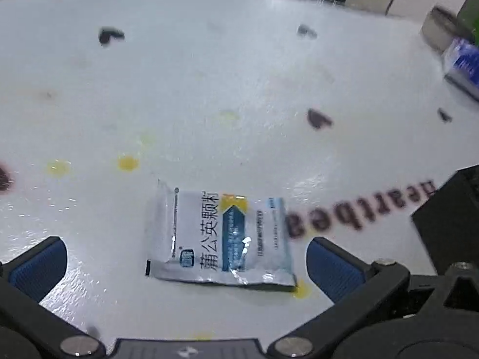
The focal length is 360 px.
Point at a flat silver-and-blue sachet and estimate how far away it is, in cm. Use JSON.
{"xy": [218, 241], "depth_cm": 23.2}
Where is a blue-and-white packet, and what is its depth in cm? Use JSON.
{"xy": [477, 68], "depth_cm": 44.0}
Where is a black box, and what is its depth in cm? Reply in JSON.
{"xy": [452, 238], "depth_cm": 23.4}
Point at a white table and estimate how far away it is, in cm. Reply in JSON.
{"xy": [235, 73], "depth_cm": 35.7}
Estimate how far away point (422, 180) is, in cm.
31.6
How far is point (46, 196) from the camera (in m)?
0.234
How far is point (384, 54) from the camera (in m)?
0.465
